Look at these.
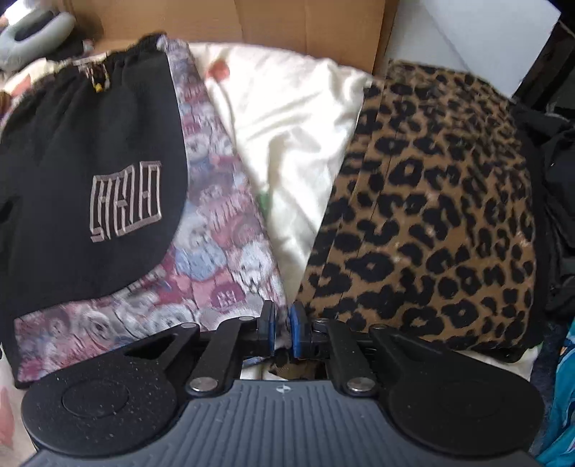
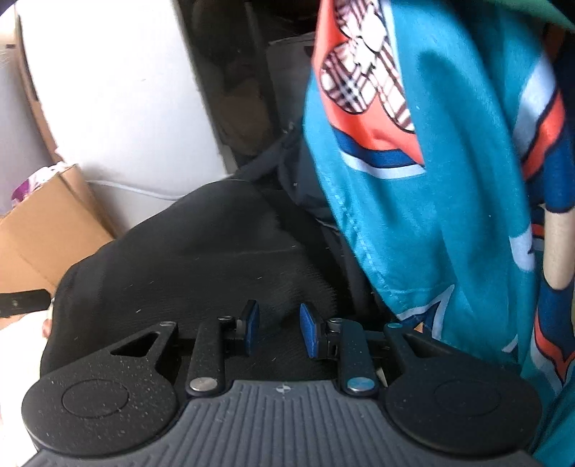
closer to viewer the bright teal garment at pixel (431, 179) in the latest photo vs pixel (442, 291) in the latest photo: the bright teal garment at pixel (431, 179) in the latest photo
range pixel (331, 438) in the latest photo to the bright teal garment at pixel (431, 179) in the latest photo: 10.9 centimeters
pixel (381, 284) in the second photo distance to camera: 17.0 centimeters
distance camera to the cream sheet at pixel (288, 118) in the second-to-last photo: 27.1 centimeters
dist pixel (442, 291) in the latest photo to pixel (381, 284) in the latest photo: 4.3 centimeters
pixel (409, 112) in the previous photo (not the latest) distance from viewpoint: 19.1 centimeters
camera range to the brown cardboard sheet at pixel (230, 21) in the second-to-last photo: 32.8 centimeters
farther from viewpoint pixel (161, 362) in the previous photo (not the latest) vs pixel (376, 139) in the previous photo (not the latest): pixel (376, 139) in the previous photo (not the latest)
